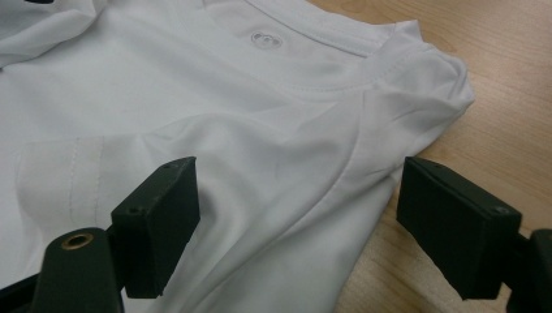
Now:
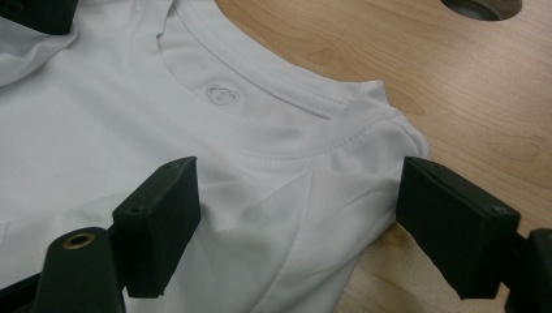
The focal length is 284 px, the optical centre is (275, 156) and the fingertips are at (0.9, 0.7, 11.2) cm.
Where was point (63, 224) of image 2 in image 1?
[144, 142]
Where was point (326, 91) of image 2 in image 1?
[362, 33]
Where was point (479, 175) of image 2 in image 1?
[510, 99]
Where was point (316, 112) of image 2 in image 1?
[354, 52]
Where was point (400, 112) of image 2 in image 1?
[434, 46]
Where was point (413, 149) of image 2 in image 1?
[451, 72]
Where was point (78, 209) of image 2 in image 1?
[151, 133]
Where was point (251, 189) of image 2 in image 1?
[303, 110]
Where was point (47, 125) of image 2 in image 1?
[110, 71]
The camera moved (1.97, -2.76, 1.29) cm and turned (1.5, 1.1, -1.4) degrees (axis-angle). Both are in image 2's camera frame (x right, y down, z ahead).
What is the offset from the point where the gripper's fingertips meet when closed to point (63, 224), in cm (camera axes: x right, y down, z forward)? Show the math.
Match in image 1: (144, 142)
Lens distortion: small
Without the rotation = (144, 142) rotated by (-1.5, -1.1, 1.4) degrees = (138, 146)
Disparity in y = 146 - 224 = -78 px
Pixels from centre = 146 - 156 = -10 px
Depth = (focal length * move down - pixels from centre * move ahead) / disparity = (284 * (-2.76) - (-10) * 1.29) / (-78) = (-783.84 - (-12.9)) / (-78) = -770.94 / (-78) = 9.9 cm
Right of the camera = (x - centre x) * depth / focal length = (63 - 275) * 9.9 / 284 = -7.4 cm
Down from the camera = (y - centre y) * depth / focal length = (224 - 156) * 9.9 / 284 = 2.4 cm
Offset = (right, down, depth) - fingertips = (-7.4, 2.4, 9.9) - (0.9, 0.7, 11.2) = (-8.3, 1.7, -1.3) cm
Between the fingers? no
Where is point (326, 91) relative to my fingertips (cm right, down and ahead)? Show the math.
Match in image 1: (362, 33)
Lens distortion: small
Without the rotation = (362, 33) rotated by (-1.5, -1.1, 1.4) degrees = (358, 44)
Disparity in y = 44 - 91 = -47 px
Pixels from centre = 44 - 156 = -112 px
Depth = (focal length * move down - pixels from centre * move ahead) / disparity = (284 * (-2.76) - (-112) * 1.29) / (-47) = (-783.84 - (-144.48)) / (-47) = -639.36 / (-47) = 13.6 cm
Right of the camera = (x - centre x) * depth / focal length = (326 - 275) * 13.6 / 284 = 2.4 cm
Down from the camera = (y - centre y) * depth / focal length = (91 - 156) * 13.6 / 284 = -3.1 cm
Offset = (right, down, depth) - fingertips = (2.4, -3.1, 13.6) - (0.9, 0.7, 11.2) = (1.5, -3.8, 2.4) cm
Between the fingers? no
